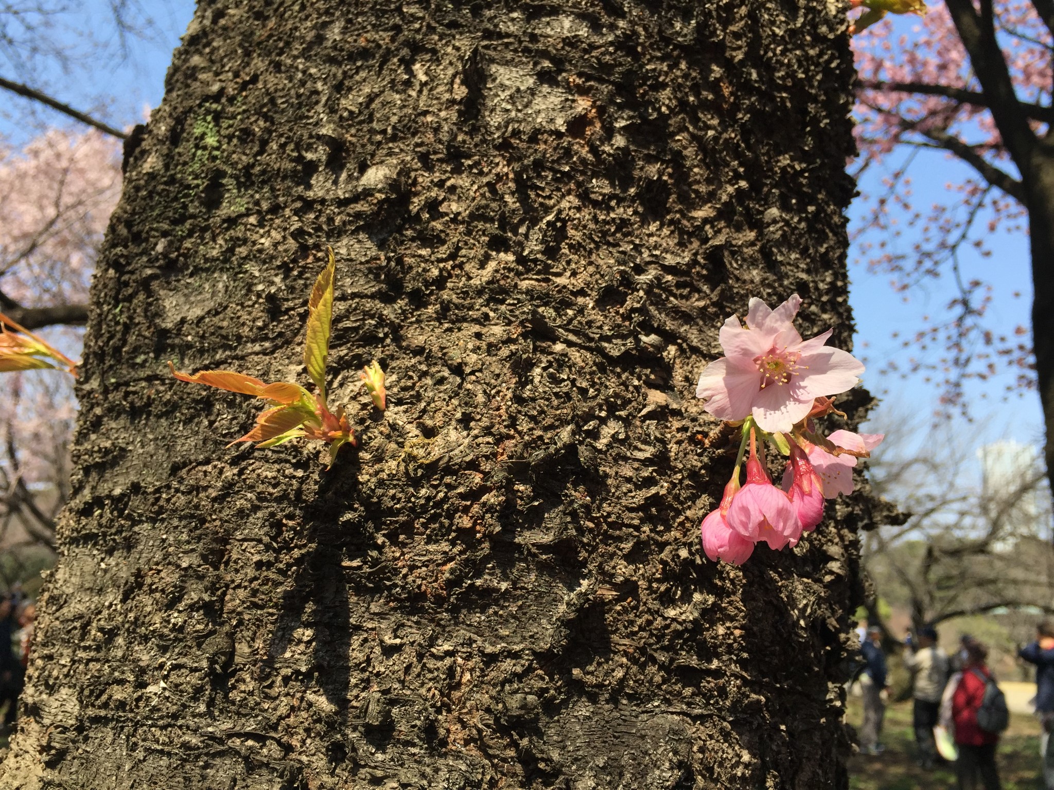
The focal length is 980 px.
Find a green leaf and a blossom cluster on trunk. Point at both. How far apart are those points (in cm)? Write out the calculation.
Green leaf: at (319, 326), depth ≈ 21.2 cm
Blossom cluster on trunk: at (782, 420), depth ≈ 21.5 cm
Difference in the image plane ≈ 10.3 cm
Depth difference = 21.5 - 21.2 = 0.3 cm
Distance = sqrt(difference in the image plane^2 + depth difference^2) = sqrt(10.3^2 + 0.3^2) = 10.3 cm
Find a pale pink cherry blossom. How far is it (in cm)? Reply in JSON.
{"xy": [774, 370], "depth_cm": 21.8}
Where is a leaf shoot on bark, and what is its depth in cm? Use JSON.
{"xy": [293, 395], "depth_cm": 20.9}
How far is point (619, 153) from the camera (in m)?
0.24
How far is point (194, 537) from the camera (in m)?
0.23
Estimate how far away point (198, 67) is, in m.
0.28
